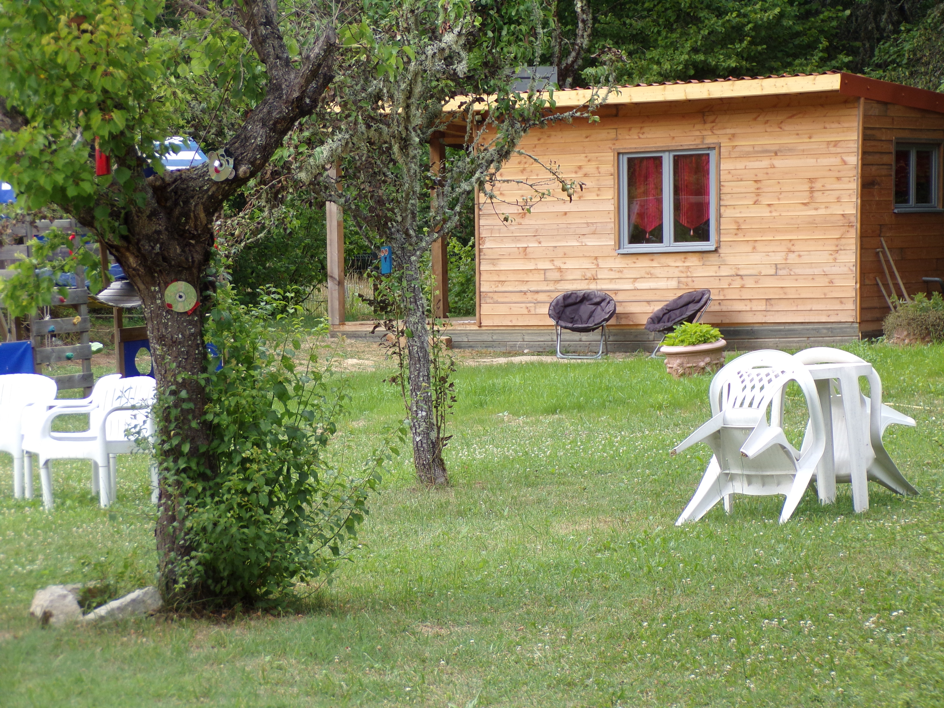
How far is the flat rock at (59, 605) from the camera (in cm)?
1135.0
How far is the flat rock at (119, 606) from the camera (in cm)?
1145.0
